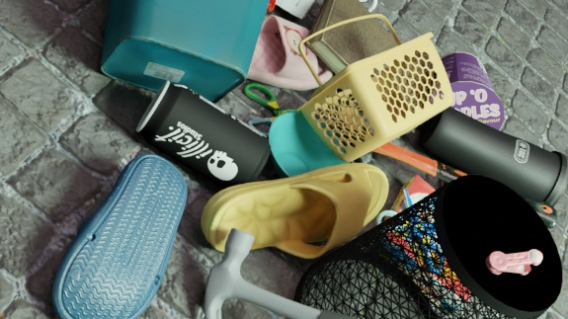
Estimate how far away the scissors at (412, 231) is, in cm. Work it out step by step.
Edges: (432, 197), (432, 276)
Real size across the line of sight ≈ 10.3 cm
Size in the image = 276 - 197 = 79 px
Focal length ≈ 910 px
Depth = focal length · real size / size in the image = 910 · 10.3 / 79 = 118.6 cm
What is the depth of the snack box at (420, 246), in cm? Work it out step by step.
Edges: (407, 193), (450, 314)
Real size across the line of sight ≈ 17.3 cm
Size in the image = √((450 - 407)² + (314 - 193)²) = 128 px
Depth = focal length · real size / size in the image = 910 · 17.3 / 128 = 123.0 cm
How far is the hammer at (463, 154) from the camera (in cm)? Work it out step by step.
Edges: (376, 150), (553, 223)
Real size across the line of sight ≈ 26.6 cm
Size in the image = √((553 - 376)² + (223 - 150)²) = 191 px
Depth = focal length · real size / size in the image = 910 · 26.6 / 191 = 126.7 cm
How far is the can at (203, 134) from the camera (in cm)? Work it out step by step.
Edges: (148, 106), (262, 175)
Real size across the line of sight ≈ 15.8 cm
Size in the image = √((262 - 148)² + (175 - 106)²) = 133 px
Depth = focal length · real size / size in the image = 910 · 15.8 / 133 = 108.1 cm
